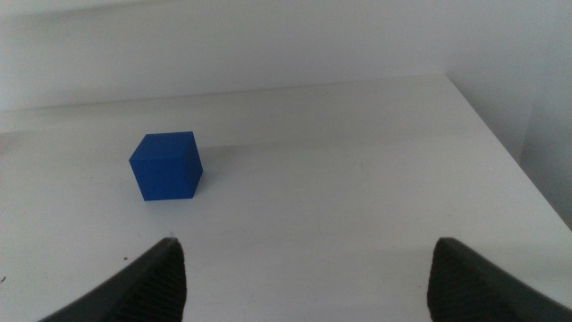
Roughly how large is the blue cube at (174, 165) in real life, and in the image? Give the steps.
Real size ≈ 7.1 cm
Edges: (133, 168), (200, 164)
Size in pixels = √((200 − 133)² + (168 − 164)²) = 67 px
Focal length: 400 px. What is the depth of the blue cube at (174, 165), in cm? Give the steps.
Distance = focal length × real size ÷ size in pixels = 400 × 7.1 ÷ 67 = 42.4 cm
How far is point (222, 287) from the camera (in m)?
0.314
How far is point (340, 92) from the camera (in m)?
0.613
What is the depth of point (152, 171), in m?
0.397
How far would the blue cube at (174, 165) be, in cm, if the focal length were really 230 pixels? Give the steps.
Distance = focal length × real size ÷ size in pixels = 230 × 7.1 ÷ 67 = 24.4 cm
